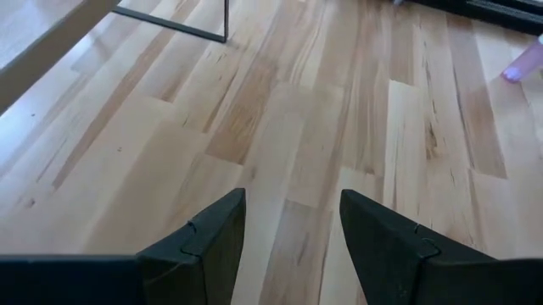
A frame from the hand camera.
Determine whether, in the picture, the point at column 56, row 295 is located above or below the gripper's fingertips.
below

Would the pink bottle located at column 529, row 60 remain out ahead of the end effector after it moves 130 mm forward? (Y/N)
Y

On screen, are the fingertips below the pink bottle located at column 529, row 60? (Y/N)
Y

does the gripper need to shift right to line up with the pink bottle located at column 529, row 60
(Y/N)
Y

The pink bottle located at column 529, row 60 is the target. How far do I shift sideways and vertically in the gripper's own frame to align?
right: 314 mm / up: 51 mm

